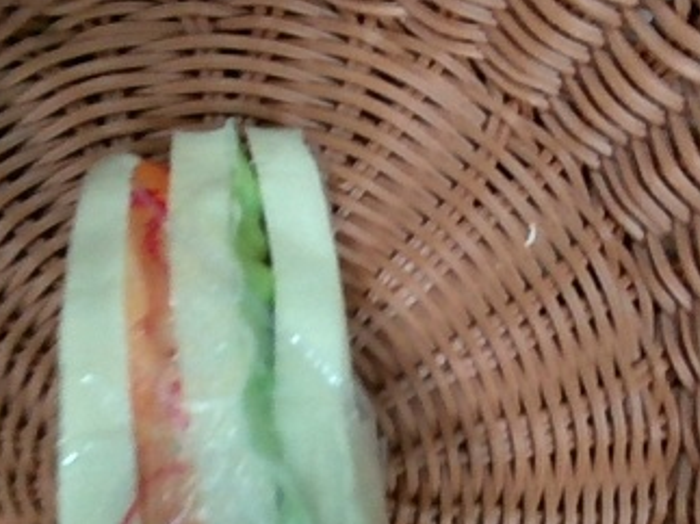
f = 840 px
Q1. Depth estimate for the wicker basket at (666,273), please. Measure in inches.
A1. 7.3 in

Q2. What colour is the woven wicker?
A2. Reddish brown

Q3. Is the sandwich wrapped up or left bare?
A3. It looks wrapped in clear, shiny plastic film.

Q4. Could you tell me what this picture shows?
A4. A layered sandwich with pale bread and orange-red and green fillings lies in a woven brown wicker basket.

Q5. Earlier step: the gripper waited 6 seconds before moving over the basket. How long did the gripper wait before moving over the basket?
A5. 6 seconds

